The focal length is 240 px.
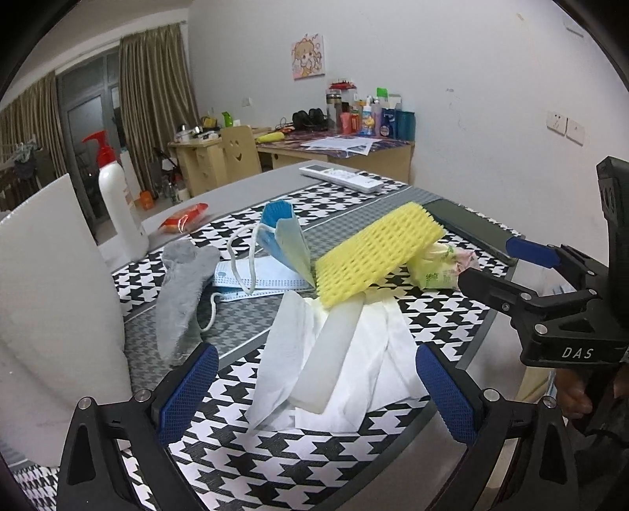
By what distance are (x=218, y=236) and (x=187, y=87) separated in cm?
375.7

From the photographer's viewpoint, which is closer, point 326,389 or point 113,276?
point 326,389

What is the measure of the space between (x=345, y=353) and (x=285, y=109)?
1.829 metres

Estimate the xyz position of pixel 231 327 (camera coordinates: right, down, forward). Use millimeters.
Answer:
(-72, 46, 193)

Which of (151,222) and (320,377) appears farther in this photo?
(151,222)

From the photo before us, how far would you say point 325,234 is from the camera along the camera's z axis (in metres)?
0.299

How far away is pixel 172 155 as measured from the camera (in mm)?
2501

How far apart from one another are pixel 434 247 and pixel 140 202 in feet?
12.498

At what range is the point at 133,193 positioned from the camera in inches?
105.62

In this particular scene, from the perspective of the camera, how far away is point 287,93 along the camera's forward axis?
136.5 centimetres

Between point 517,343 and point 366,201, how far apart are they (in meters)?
0.302

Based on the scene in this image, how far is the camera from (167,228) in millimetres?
329

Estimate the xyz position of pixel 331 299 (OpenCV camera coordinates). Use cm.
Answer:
(1.2, 2.0, 18.8)

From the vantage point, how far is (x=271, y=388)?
0.459 feet

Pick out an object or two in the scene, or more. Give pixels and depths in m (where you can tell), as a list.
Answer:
- white pump bottle (117,200): 0.225 m
- grey fuzzy sock (181,291): 0.199 m
- white bin (59,314)
- houndstooth cloth (274,472): 0.105 m
- red snack packet (182,218): 0.324 m
- white remote (339,177): 0.424 m

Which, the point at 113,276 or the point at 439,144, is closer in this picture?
the point at 113,276

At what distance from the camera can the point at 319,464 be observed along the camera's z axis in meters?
0.109

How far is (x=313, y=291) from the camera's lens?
22.2 centimetres
